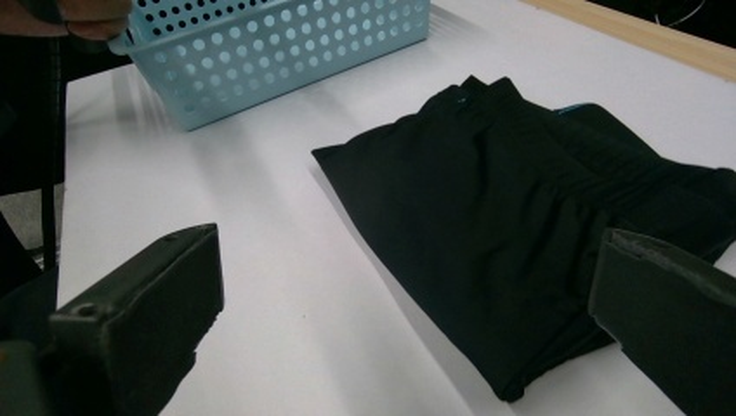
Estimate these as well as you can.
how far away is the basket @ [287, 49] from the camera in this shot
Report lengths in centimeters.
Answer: about 33 centimeters
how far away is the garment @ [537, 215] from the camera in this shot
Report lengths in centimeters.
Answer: about 21 centimeters
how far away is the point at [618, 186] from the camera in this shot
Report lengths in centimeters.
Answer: about 20 centimeters
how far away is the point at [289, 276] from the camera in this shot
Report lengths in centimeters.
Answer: about 23 centimeters
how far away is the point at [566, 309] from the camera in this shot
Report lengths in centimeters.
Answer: about 16 centimeters
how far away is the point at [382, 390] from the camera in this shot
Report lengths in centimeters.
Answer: about 18 centimeters
